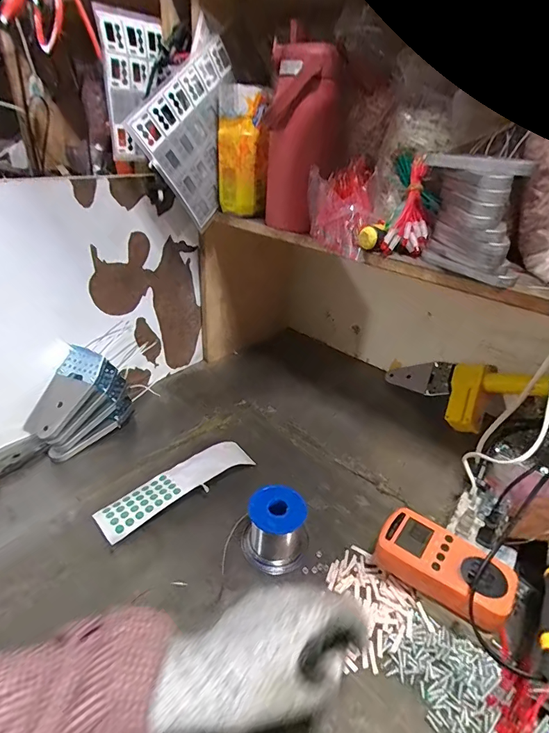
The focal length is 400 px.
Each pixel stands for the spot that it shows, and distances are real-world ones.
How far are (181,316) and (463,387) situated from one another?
51.2 cm

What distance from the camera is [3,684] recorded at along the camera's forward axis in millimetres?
249

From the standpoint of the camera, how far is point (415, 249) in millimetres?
482

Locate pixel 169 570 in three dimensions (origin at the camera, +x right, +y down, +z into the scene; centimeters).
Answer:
(-11.7, 22.7, 44.8)

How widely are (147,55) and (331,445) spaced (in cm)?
63.8

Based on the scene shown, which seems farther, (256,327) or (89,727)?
(256,327)

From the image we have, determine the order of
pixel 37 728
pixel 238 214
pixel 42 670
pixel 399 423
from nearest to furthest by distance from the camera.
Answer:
pixel 37 728 < pixel 42 670 < pixel 238 214 < pixel 399 423

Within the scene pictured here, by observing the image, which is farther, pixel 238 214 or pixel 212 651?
pixel 238 214

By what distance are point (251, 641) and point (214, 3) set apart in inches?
27.82

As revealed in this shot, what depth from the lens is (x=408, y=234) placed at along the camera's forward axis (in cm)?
47.8

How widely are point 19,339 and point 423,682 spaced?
0.63 meters

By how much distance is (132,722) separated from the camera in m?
0.24

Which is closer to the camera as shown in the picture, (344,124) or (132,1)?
(344,124)

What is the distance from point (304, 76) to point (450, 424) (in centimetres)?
54.6

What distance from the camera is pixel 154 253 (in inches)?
26.15

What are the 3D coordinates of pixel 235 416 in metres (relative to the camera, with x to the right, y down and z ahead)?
(-0.068, 0.086, 0.697)

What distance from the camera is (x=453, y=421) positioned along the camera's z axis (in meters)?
0.66

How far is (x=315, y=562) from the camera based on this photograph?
46.3 cm

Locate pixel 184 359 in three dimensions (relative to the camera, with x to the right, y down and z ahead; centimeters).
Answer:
(-18.0, -1.3, 80.6)

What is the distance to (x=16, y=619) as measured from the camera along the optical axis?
0.39 m

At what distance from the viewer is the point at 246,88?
1.742 feet

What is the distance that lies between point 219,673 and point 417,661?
0.22 meters

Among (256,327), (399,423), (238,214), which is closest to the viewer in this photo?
(238,214)
